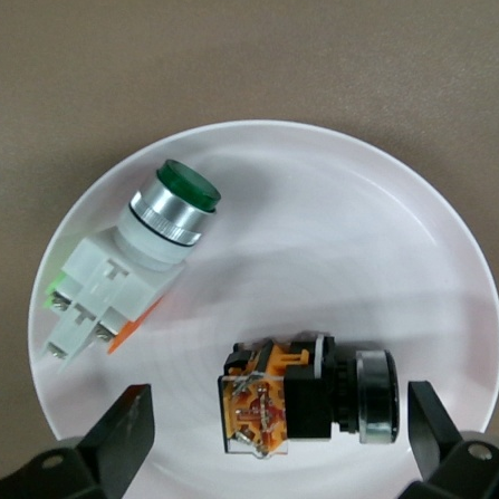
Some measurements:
- Measured against the green pushbutton seen at (128, 277), does the orange switch seen at (306, 394) sit left or right in the frame?
A) left
B) right
- B)
- Tell me: right or left, which direction moves the gripper toward the pink plate seen at (418, 243)?
A) right
B) left
- A)
- Which vertical direction in the image leads the gripper toward the pink plate seen at (418, 243)?
A) down
B) up
- B)
